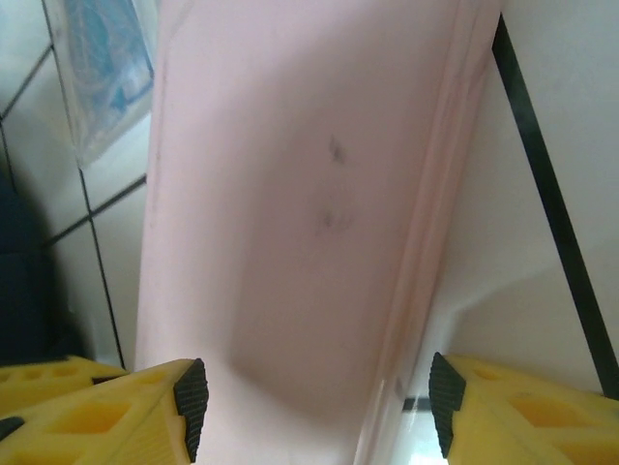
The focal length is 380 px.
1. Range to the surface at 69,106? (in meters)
0.205 m
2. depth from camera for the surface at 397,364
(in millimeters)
104 mm
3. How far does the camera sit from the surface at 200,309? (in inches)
6.0 in
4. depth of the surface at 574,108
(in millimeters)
77 mm
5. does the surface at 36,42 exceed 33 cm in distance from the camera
no
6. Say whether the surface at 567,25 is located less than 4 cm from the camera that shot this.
no
